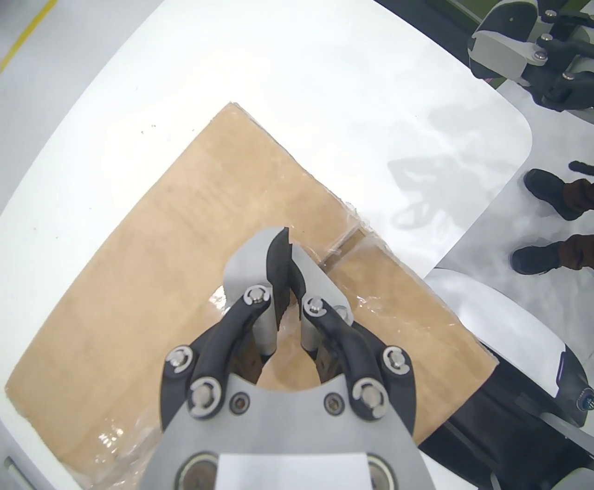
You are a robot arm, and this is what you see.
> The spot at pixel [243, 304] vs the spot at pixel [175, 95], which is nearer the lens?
spot at pixel [243, 304]
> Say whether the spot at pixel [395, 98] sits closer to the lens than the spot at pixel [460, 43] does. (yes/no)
Yes.
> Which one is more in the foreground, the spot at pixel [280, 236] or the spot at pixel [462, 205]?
spot at pixel [280, 236]
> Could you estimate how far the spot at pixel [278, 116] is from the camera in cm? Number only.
31.2
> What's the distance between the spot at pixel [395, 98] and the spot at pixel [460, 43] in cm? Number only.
89.7
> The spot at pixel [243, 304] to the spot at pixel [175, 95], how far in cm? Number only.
38.0
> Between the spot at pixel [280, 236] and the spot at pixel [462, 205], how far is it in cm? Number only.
29.5
